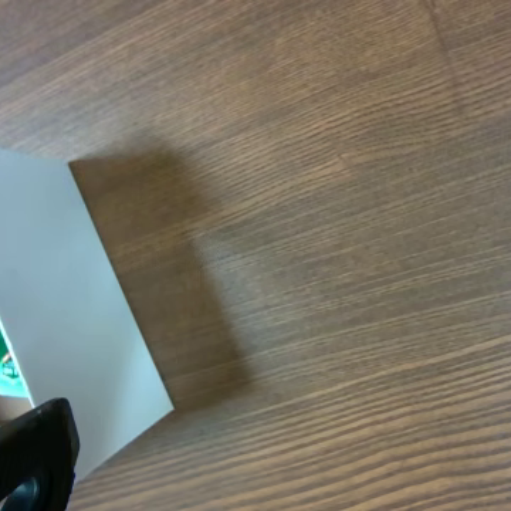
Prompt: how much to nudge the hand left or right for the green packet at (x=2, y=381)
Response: left: 20.3 cm

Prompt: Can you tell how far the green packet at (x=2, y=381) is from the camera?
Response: 30.1 cm

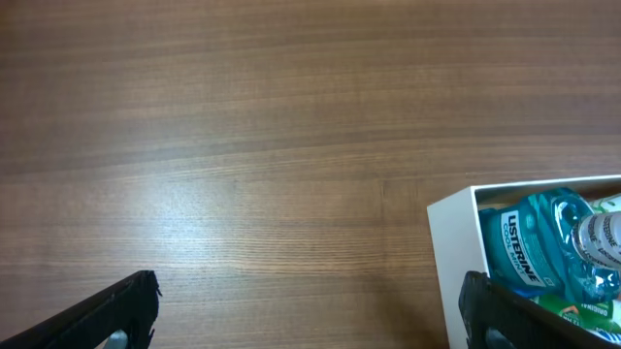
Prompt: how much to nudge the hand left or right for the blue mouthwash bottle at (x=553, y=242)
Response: right: 15.8 cm

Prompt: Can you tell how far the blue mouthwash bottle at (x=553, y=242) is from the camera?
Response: 20.2 cm

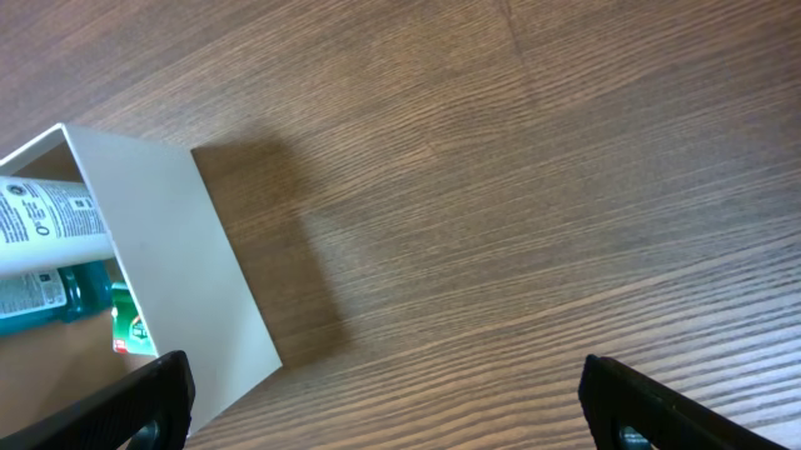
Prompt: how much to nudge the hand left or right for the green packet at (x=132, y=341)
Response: left: 20.1 cm

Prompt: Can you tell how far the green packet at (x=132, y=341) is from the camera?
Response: 30.3 cm

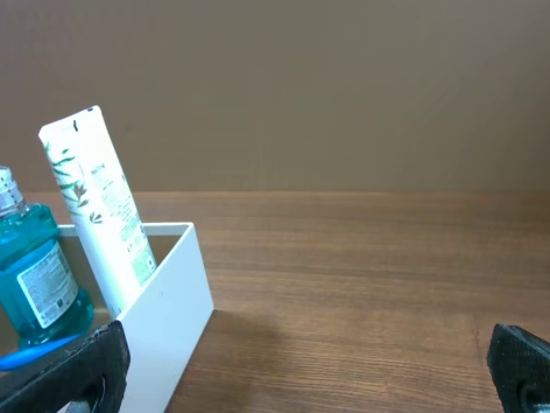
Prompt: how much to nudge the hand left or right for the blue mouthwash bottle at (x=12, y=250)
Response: left: 23.9 cm

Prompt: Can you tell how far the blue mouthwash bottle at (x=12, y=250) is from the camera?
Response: 29.1 cm

